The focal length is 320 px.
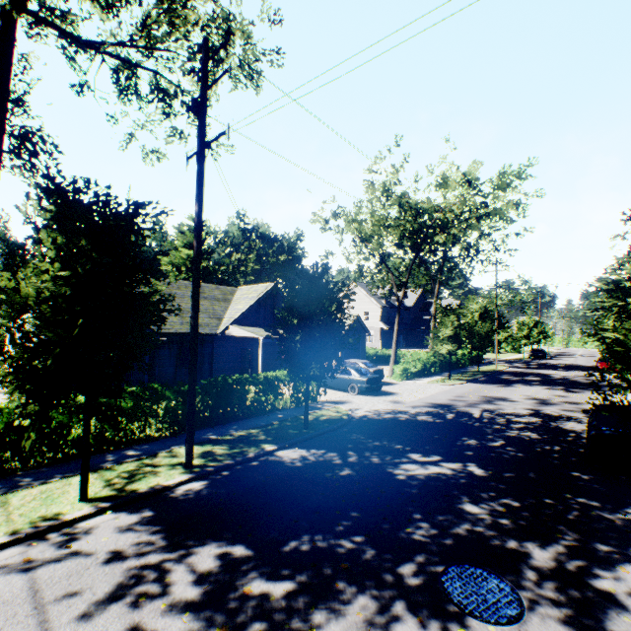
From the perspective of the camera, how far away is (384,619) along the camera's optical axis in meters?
4.29

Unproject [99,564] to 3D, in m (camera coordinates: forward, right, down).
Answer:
(5.18, -3.56, 4.09)

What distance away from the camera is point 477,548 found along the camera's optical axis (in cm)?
575

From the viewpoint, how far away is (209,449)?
9.88m

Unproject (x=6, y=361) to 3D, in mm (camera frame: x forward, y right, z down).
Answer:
(5773, -5656, 839)

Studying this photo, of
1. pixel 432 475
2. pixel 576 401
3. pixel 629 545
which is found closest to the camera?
pixel 629 545

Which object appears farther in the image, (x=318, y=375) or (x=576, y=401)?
(x=576, y=401)

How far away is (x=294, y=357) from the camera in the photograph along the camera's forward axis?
1142cm

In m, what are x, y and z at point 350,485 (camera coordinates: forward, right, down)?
(7.99, 0.89, 4.31)

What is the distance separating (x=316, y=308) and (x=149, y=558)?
8.58 m

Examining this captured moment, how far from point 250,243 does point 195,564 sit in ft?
259

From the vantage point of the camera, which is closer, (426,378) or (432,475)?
(432,475)

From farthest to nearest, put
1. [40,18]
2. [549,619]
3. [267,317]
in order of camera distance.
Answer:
[267,317] > [40,18] > [549,619]

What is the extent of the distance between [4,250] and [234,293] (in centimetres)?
6074

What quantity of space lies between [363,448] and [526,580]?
582cm

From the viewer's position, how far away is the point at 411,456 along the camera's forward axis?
991 cm

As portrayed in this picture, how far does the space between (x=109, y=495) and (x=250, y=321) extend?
1921 centimetres

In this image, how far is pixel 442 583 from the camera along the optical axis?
16.2 ft

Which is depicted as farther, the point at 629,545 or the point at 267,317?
the point at 267,317

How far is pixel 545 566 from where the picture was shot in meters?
5.35

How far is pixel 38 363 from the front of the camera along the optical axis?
616 cm

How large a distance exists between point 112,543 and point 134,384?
14.4m

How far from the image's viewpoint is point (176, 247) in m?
59.9
